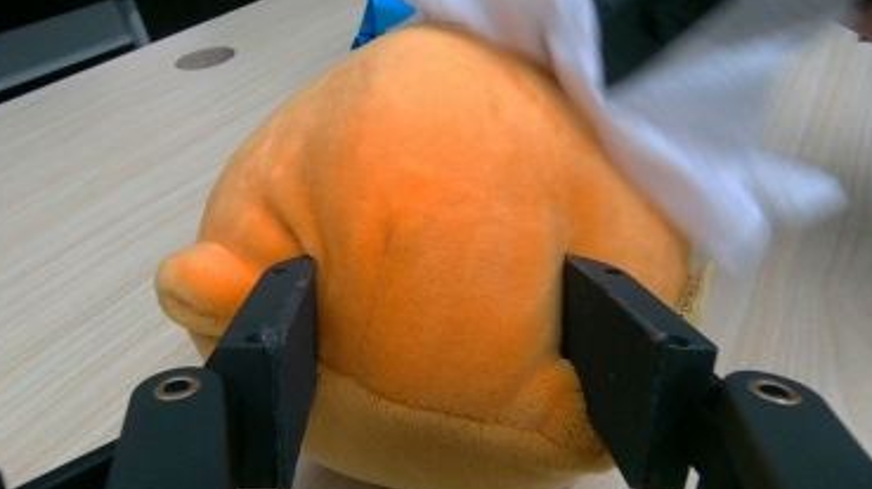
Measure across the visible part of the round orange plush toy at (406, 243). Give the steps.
True size ~ 8.4 cm
Edges: (272, 118), (585, 410)
Size in pixels = sqrt((585 - 272)**2 + (410 - 118)**2) = 428 px
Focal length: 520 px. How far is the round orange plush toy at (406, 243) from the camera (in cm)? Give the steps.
Depth = focal length * true size / size in pixels = 520 * 8.4 / 428 = 10.2 cm
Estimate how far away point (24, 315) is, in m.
0.216
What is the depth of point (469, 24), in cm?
10.9
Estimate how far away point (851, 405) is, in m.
0.152
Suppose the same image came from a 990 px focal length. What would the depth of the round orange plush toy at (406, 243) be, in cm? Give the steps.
Depth = focal length * true size / size in pixels = 990 * 8.4 / 428 = 19.4 cm
